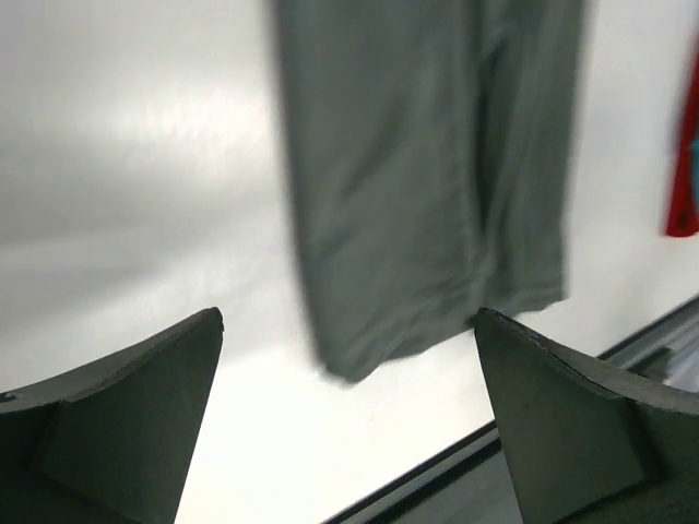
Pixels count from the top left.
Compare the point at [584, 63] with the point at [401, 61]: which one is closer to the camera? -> the point at [401, 61]
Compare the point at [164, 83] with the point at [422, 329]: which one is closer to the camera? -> the point at [164, 83]
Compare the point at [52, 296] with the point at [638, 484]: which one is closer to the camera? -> the point at [638, 484]
